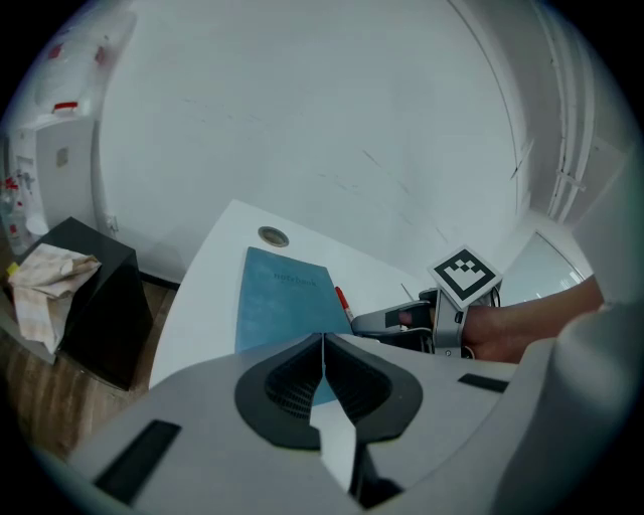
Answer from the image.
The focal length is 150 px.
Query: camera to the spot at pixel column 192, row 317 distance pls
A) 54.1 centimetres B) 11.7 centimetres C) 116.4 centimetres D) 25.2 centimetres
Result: B) 11.7 centimetres
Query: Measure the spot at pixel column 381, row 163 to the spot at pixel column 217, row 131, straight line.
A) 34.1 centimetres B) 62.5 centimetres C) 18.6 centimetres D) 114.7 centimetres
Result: B) 62.5 centimetres
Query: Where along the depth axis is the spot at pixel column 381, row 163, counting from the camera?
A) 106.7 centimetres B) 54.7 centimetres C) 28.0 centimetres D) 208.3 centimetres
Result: B) 54.7 centimetres
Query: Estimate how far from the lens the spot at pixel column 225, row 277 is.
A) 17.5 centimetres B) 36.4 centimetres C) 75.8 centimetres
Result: A) 17.5 centimetres
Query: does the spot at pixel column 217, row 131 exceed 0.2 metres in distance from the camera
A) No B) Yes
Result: B) Yes
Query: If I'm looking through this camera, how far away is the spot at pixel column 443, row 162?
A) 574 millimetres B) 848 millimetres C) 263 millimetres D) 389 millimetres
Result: A) 574 millimetres
